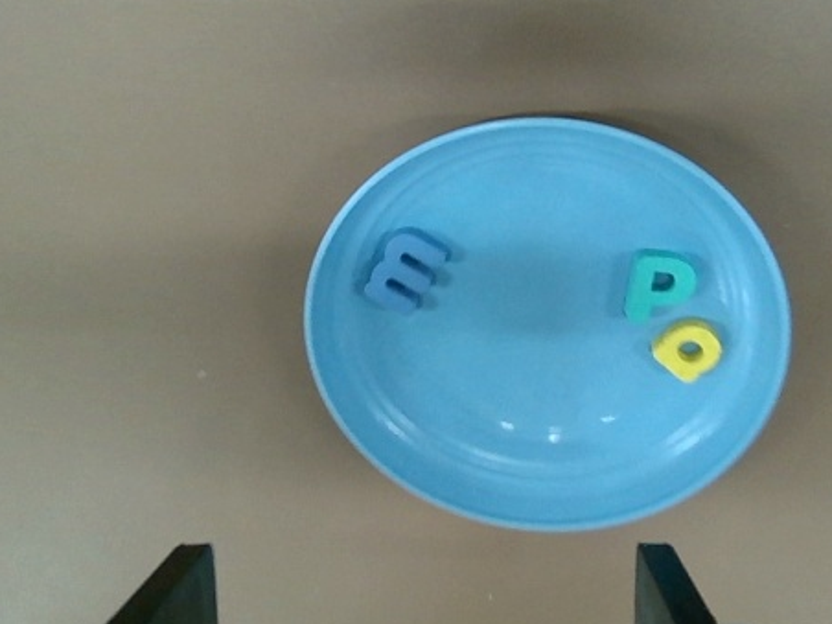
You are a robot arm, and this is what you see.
> Which way, and how far, should the hand shift sideways to be centered on the blue plate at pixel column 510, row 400? Reply in plain English.
Around 1.1 inches right.
> What's the forward offset of the blue plate from the fingertips along the tool axis? Reply in plain English.
The blue plate: 6.5 inches.
